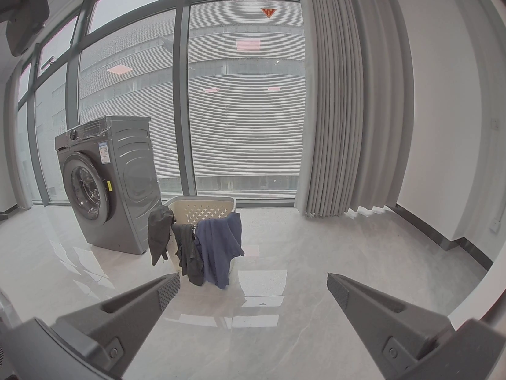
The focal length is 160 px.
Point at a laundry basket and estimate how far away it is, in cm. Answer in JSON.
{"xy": [189, 209], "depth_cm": 89.1}
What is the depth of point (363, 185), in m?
1.203
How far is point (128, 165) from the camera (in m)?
0.752
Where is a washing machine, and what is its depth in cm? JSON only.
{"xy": [105, 157], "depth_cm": 61.3}
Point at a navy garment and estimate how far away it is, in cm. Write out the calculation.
Location: (218, 235)
Endpoints: (201, 256), (241, 247)
Size in the image = sqrt((241 - 201)**2 + (256 - 247)**2) = 41 px
Actual size ~ 17.0 cm
Distance = focal length * actual size / size in the image = 160 * 17.0 / 41 = 66.3 cm
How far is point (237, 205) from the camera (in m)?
1.505
